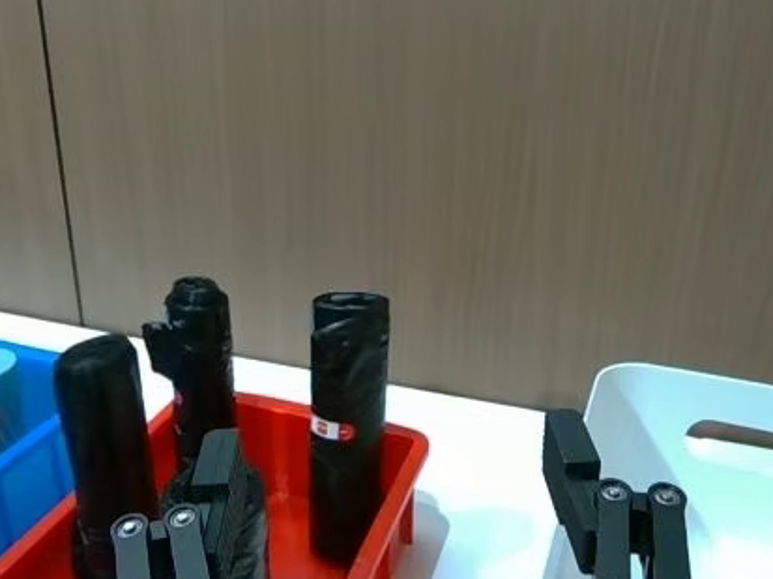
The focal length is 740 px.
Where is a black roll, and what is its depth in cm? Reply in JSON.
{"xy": [349, 341], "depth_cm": 41.6}
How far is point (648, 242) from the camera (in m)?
0.55
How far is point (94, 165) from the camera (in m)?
0.69
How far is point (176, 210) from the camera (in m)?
0.68
